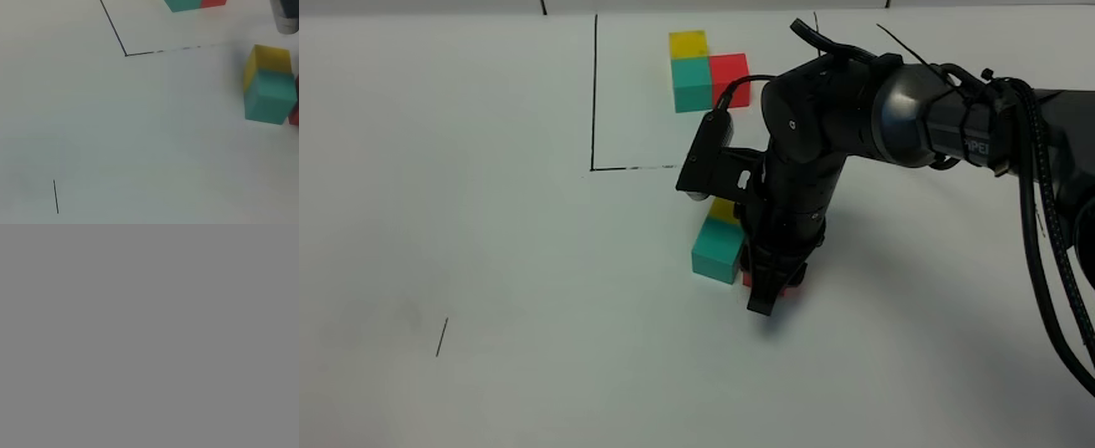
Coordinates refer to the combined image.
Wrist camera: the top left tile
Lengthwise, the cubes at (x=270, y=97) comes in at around 8.5 centimetres.
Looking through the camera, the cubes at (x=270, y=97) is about 46.4 centimetres away.
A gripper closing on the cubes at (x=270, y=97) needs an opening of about 5.6 centimetres.
